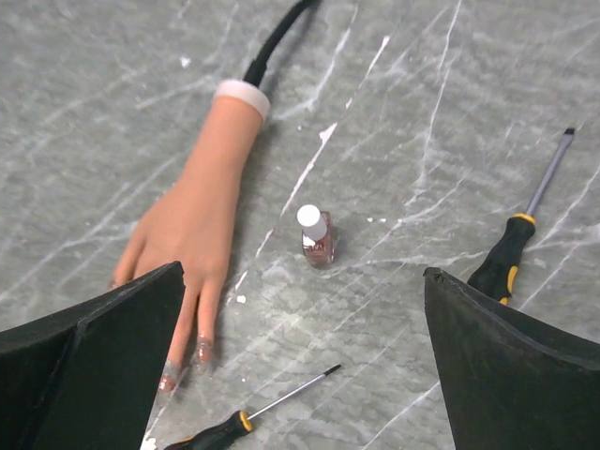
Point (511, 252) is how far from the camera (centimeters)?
28.3 centimeters from the camera.
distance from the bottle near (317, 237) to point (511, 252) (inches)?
Close to 5.5 inches.
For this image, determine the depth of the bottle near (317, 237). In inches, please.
Roughly 11.3 inches.
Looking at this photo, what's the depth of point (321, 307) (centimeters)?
Depth: 31.4 centimeters.
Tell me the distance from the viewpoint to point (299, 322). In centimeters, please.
Roughly 31.2 centimeters from the viewpoint.
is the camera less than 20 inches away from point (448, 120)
Yes.
